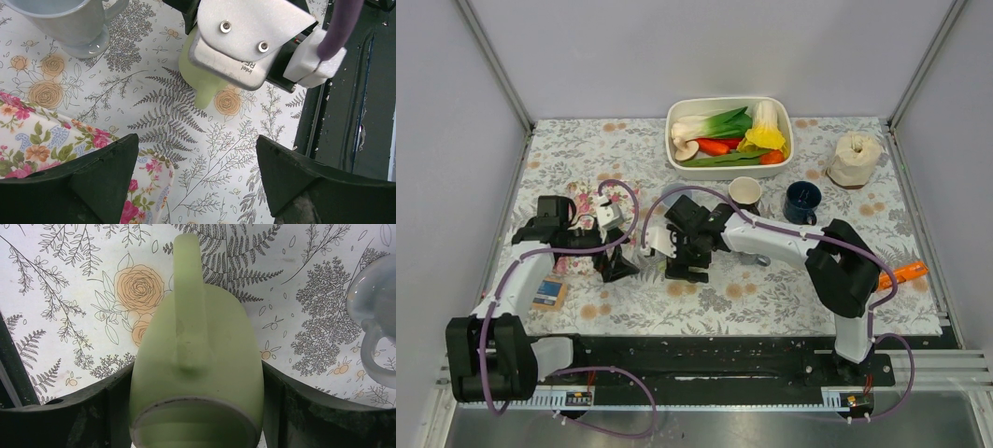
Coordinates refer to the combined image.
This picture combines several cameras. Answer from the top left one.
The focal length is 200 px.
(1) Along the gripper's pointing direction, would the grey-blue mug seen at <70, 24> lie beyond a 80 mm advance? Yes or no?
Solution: Yes.
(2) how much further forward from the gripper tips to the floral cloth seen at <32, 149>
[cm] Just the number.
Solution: 3.5
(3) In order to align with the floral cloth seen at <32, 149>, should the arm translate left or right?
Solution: left
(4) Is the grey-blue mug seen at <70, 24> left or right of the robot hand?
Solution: left
